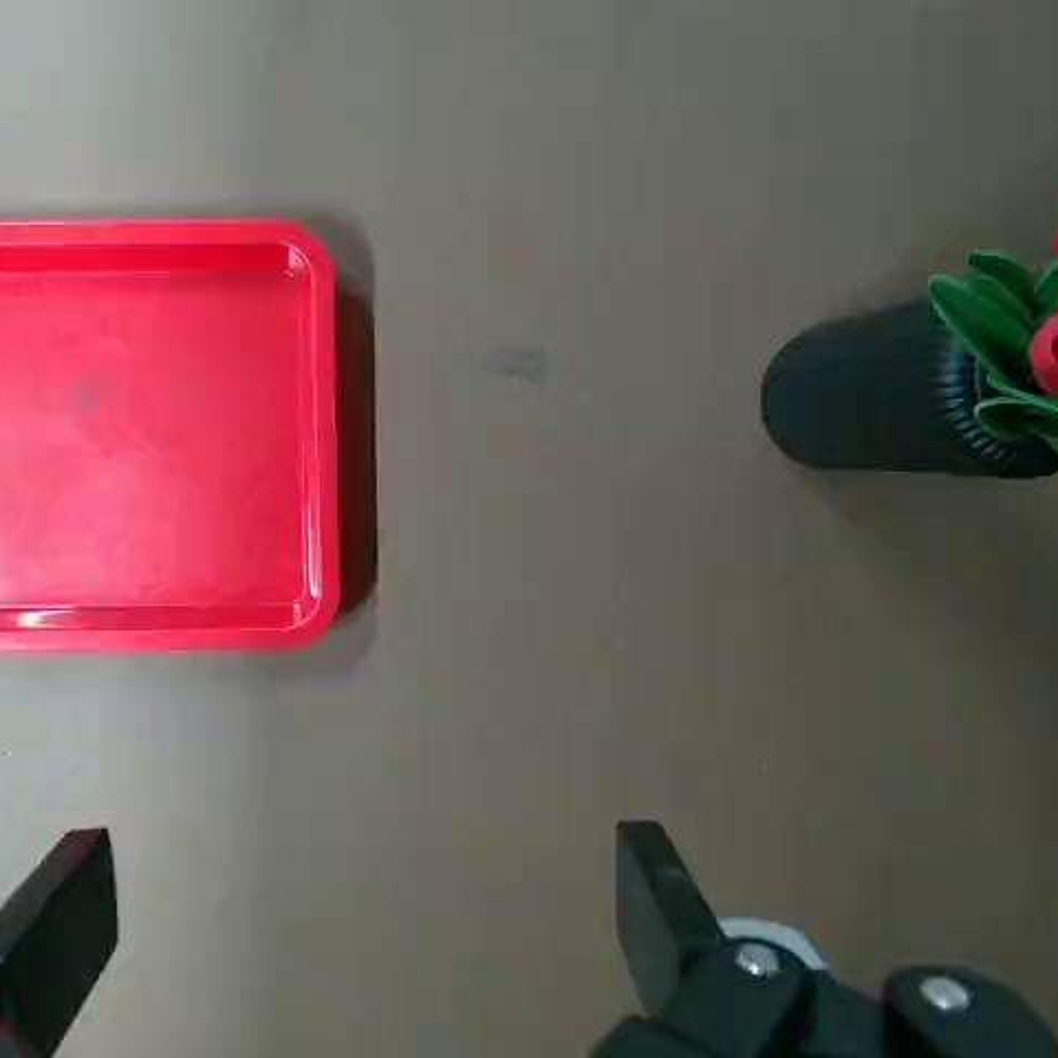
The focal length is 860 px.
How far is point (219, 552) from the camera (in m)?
0.563
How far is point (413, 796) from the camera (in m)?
0.584
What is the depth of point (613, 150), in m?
0.544
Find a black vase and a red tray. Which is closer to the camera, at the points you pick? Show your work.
Black vase: pixel (873, 391), depth ≈ 43.1 cm
Red tray: pixel (67, 424), depth ≈ 55.3 cm
Compare the depths: 43.1 < 55.3
Closer: black vase
